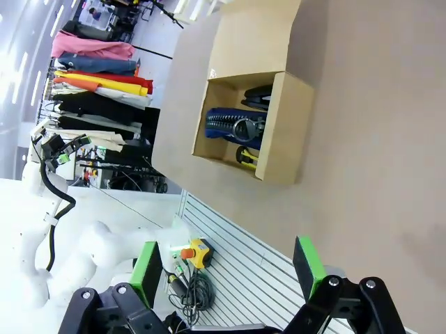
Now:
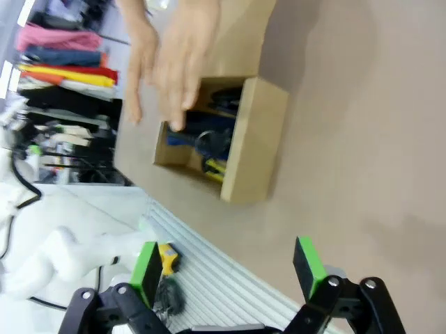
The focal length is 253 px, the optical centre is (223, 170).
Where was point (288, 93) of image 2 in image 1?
[313, 88]
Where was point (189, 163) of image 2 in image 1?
[225, 156]
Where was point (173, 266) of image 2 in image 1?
[204, 260]
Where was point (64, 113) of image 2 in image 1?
[99, 119]
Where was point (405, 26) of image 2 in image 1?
[411, 22]
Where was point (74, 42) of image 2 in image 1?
[108, 51]
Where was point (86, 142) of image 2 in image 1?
[121, 148]
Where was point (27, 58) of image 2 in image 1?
[61, 65]
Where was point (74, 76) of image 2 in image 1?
[108, 83]
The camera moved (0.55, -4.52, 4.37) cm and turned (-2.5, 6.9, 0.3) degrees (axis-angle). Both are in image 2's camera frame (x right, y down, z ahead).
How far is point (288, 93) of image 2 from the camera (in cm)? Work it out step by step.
Same point in image 1: (313, 88)
Lens distortion: too large to triangulate
Estimated depth ≈ 38.2 cm
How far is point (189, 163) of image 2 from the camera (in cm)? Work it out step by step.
Same point in image 1: (225, 156)
Lens distortion: small
With the camera's turn undone = (225, 156) rotated by (2.5, -6.9, -0.3) degrees = (194, 145)
Disparity in y = 145 - 163 = -18 px
Pixels from centre = 145 - 170 = -25 px
Depth = (focal length * move down - pixels from centre * move ahead) / disparity = (253 * (-4.52) - (-25) * 4.37) / (-18) = (-1143.56 - (-109.25)) / (-18) = -1034.31 / (-18) = 57.5 cm
